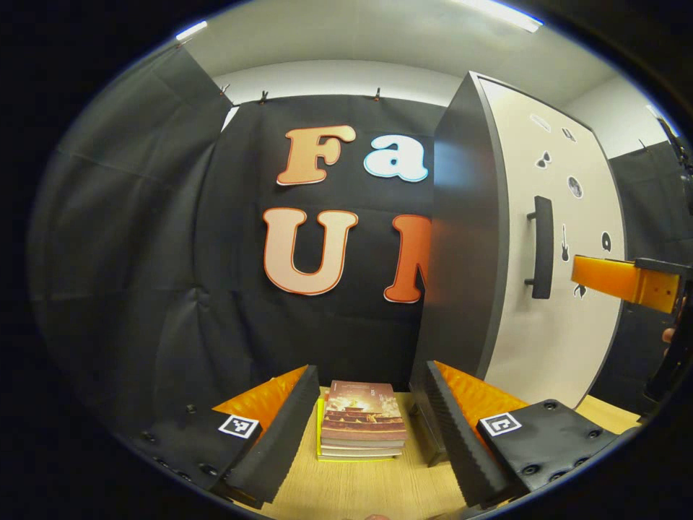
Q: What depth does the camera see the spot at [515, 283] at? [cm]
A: approx. 24cm
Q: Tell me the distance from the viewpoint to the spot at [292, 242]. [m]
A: approx. 0.74m
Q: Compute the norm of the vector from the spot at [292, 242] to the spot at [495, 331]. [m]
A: approx. 0.64m
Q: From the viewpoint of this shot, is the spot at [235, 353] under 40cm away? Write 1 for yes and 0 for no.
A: 0
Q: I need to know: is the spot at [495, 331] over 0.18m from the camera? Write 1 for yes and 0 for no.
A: 1
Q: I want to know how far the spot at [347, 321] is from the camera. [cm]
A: approx. 70cm
